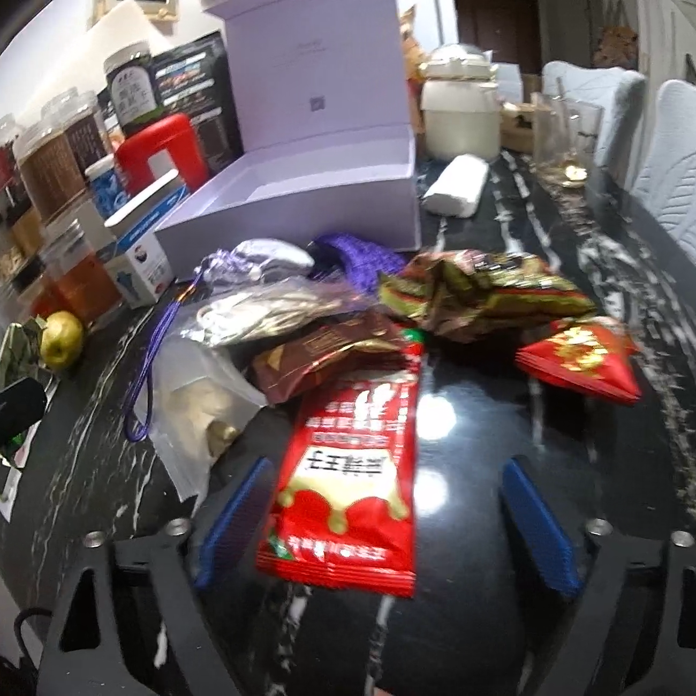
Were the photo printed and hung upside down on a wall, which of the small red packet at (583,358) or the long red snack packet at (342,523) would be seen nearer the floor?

the small red packet

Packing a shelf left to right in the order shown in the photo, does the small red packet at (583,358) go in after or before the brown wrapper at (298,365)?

after

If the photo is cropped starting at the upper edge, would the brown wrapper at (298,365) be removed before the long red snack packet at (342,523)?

yes

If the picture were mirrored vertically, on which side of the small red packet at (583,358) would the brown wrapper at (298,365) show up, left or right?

left

